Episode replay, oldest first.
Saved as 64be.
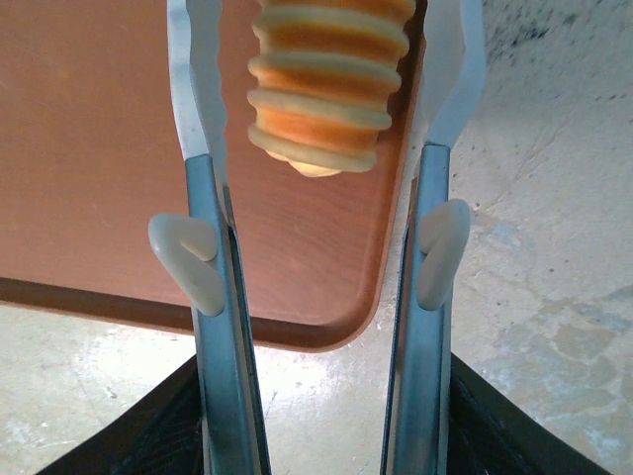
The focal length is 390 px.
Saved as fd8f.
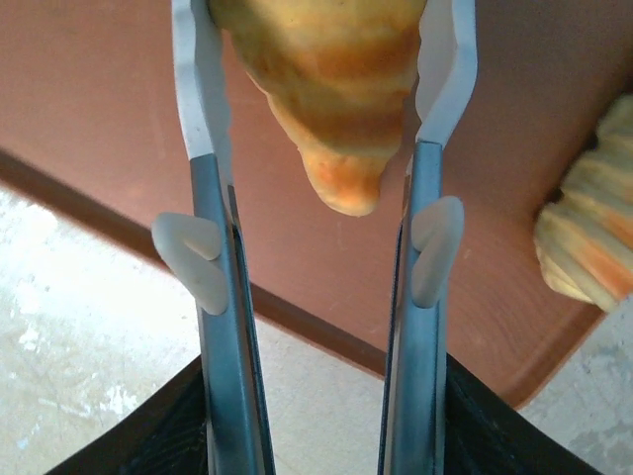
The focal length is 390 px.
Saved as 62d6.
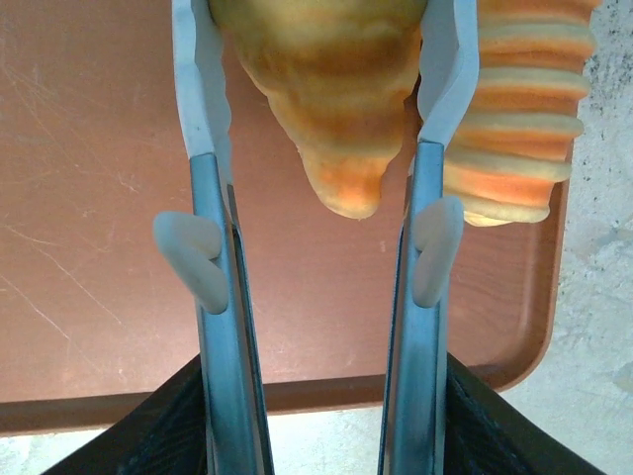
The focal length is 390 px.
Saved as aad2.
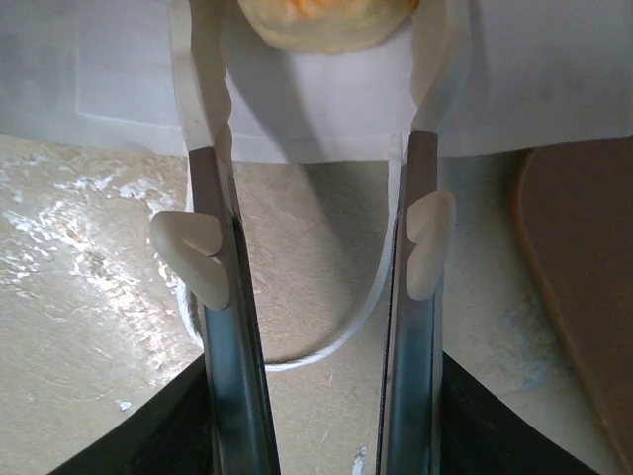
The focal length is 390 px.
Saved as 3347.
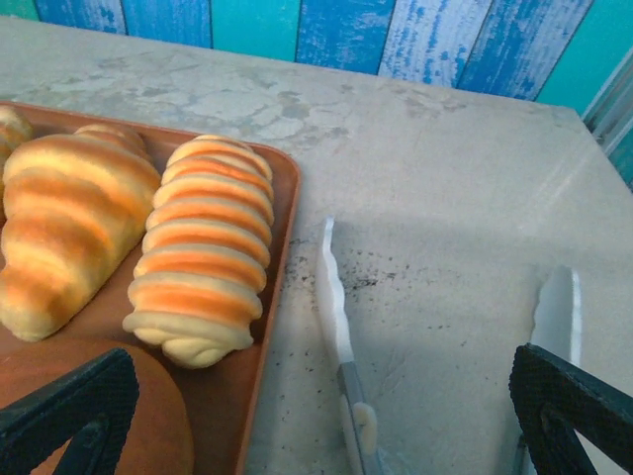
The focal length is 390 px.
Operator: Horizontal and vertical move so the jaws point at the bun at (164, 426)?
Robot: Left: 5.6 centimeters / down: 5.1 centimeters
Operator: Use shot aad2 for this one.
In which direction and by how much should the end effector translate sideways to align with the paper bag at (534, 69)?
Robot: Right: 8.4 centimeters
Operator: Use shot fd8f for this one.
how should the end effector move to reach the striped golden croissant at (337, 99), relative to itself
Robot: Right: 0.5 centimeters / up: 5.2 centimeters / forward: 7.3 centimeters
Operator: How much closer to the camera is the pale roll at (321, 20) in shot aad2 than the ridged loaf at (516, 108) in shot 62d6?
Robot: 2.3 centimeters
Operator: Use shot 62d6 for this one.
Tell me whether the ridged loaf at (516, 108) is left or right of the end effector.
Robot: Right
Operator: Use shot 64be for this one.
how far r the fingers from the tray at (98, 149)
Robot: 16.9 centimeters
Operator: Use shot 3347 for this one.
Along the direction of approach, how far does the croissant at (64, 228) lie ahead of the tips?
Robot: 9.5 centimeters
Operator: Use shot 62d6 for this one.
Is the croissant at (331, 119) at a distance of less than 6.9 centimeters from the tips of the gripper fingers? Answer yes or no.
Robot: No
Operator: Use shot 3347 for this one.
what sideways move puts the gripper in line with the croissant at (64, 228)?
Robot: Left: 12.5 centimeters
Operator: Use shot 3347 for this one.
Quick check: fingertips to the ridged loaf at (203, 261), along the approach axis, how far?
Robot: 8.2 centimeters
